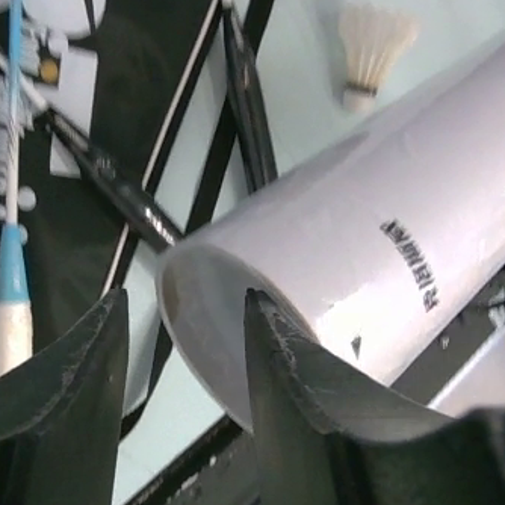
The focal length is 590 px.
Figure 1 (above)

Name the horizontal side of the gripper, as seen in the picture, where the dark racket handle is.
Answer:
Left
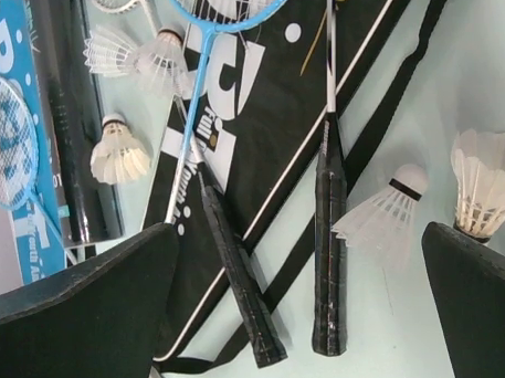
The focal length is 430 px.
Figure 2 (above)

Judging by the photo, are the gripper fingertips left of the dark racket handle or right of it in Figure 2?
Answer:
Left
